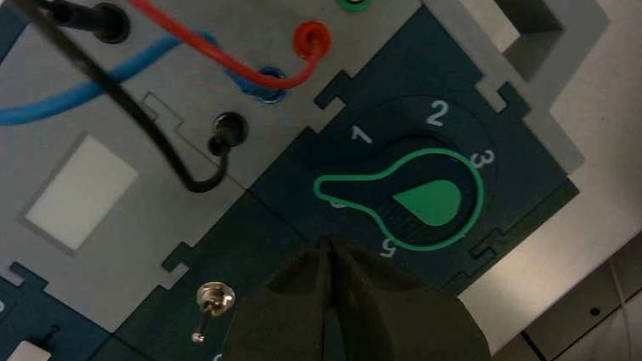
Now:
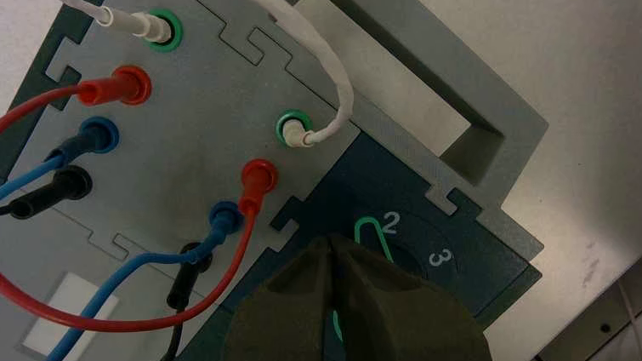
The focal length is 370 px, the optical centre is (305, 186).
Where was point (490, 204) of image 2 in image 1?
[538, 105]
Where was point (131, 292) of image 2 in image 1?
[154, 165]
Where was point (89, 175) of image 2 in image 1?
[128, 20]
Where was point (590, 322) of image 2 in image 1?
[581, 303]
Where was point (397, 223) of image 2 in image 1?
[444, 114]
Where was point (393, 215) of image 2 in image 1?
[441, 105]
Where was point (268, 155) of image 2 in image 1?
[324, 17]
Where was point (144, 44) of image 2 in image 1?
out of view
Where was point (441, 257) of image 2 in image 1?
[483, 159]
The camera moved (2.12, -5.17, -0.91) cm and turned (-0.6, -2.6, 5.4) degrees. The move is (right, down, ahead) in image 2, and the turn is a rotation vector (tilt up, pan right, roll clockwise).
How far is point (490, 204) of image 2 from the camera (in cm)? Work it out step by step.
Same point in image 1: (538, 105)
Lens distortion: small
Without the rotation = (538, 105) rotated by (0.6, 2.6, -5.4) degrees = (554, 75)
Parallax in y = 75 - 204 = -129 px
Pixels from centre = 75 - 186 = -111 px
Depth = (focal length × move down - pixels from centre × move ahead) / parallax = (370 × (-5.17) - (-111) × (-0.91)) / (-129) = (-1912.9 - 101.01) / (-129) = -2013.91 / (-129) = 15.6 cm
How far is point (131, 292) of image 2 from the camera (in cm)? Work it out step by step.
Same point in image 1: (154, 165)
Lens distortion: small
Without the rotation = (154, 165) rotated by (0.6, 2.6, -5.4) degrees = (172, 175)
Parallax in y = 175 - 292 = -117 px
Pixels from centre = 175 - 186 = -11 px
Depth = (focal length × move down - pixels from centre × move ahead) / parallax = (370 × (-5.17) - (-11) × (-0.91)) / (-117) = (-1912.9 - 10.01) / (-117) = -1922.91 / (-117) = 16.4 cm
